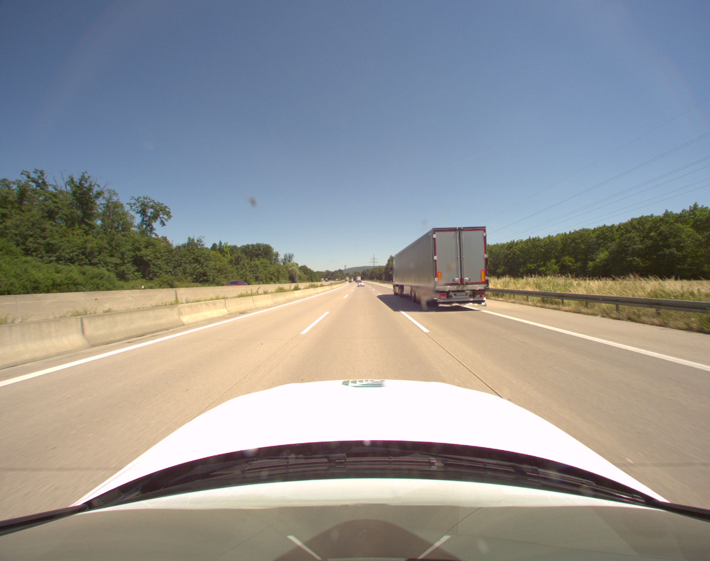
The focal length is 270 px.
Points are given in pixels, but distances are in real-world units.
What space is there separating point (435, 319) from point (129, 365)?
8.62 meters

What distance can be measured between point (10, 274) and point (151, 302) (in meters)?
24.4

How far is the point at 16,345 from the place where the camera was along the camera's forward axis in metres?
5.48

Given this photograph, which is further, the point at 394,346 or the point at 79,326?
the point at 79,326

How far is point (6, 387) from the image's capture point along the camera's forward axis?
13.3 ft

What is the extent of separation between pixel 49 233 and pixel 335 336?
4260 cm

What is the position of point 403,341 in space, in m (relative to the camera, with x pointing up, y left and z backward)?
(-1.50, -1.06, -6.49)

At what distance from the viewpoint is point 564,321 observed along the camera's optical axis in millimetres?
8644

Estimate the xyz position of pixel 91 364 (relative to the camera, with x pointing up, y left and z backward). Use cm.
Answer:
(-165, 526, -520)

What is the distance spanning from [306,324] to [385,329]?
10.0 feet

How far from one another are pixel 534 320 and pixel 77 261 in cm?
4803

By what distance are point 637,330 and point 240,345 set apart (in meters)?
10.3

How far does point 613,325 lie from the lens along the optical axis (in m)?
7.88

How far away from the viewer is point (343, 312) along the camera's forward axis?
12.9m

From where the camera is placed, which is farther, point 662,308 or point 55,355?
point 662,308

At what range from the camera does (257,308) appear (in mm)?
17205

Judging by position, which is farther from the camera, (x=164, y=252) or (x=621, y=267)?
(x=621, y=267)

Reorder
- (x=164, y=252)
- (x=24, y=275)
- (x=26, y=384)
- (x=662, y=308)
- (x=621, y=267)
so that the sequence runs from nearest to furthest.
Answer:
(x=26, y=384), (x=662, y=308), (x=24, y=275), (x=164, y=252), (x=621, y=267)

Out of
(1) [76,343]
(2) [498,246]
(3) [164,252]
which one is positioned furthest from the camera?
(3) [164,252]

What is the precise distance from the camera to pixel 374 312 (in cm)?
1246

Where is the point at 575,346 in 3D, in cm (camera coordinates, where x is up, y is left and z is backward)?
(-141, -458, -565)

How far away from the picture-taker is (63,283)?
27.1 metres

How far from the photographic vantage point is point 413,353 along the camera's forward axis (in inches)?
210
